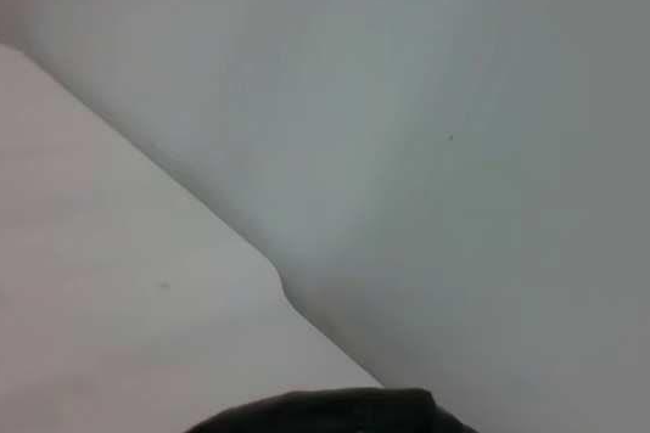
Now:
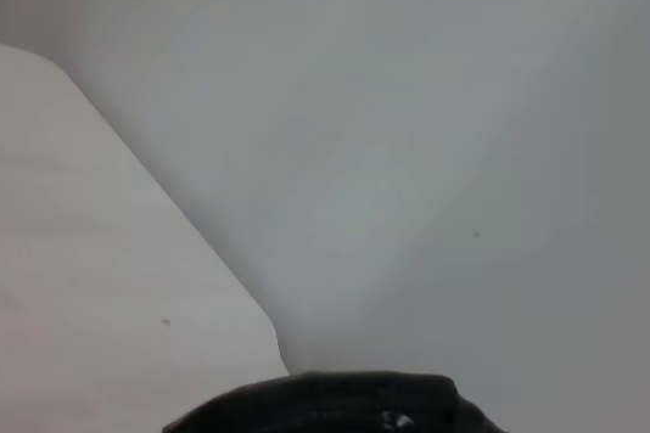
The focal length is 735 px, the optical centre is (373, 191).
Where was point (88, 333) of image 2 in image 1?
[85, 314]
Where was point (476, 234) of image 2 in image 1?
[450, 139]
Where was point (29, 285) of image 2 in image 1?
[18, 278]
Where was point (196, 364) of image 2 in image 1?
[200, 321]
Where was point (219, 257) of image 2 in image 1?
[211, 210]
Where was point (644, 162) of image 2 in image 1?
[602, 32]
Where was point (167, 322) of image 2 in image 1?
[165, 286]
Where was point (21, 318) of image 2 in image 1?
[14, 312]
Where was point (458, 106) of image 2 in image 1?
[407, 11]
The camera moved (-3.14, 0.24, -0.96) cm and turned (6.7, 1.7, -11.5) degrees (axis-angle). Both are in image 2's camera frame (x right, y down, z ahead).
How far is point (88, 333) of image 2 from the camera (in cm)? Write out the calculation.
Same point in image 1: (85, 314)
Lens distortion: small
Corrected for the turn = (85, 314) rotated by (-6.7, -1.7, 11.5) degrees = (25, 341)
Parallax in x = 25 − 88 = -63 px
Pixels from centre = 25 − 373 = -348 px
Depth = (focal length × move right − pixels from centre × move ahead) / parallax = (735 × (-3.14) − (-348) × (-0.96)) / (-63) = (-2307.9 − 334.08) / (-63) = -2641.98 / (-63) = 41.9 cm
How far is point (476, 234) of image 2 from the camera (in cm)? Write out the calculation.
Same point in image 1: (450, 139)
Lens distortion: small
Corrected for the turn = (450, 139) rotated by (-6.7, -1.7, 11.5) degrees = (428, 239)
Parallax in x = 428 − 476 = -48 px
Pixels from centre = 428 − 373 = 55 px
Depth = (focal length × move right − pixels from centre × move ahead) / parallax = (735 × (-3.14) − 55 × (-0.96)) / (-48) = (-2307.9 − (-52.8)) / (-48) = -2255.1 / (-48) = 47.0 cm
